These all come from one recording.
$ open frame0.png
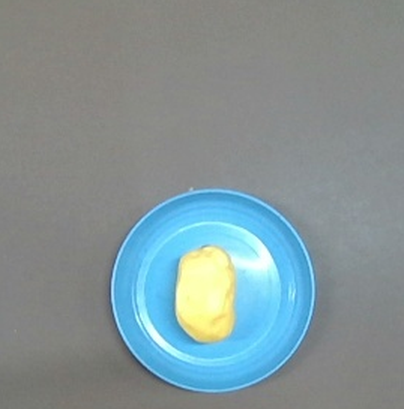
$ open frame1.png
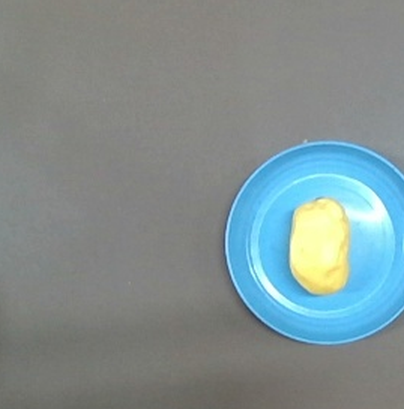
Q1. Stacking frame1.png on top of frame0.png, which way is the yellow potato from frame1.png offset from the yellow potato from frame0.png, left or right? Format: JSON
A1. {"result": "right"}

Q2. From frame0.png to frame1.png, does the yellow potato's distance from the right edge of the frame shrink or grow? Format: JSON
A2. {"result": "shrink"}

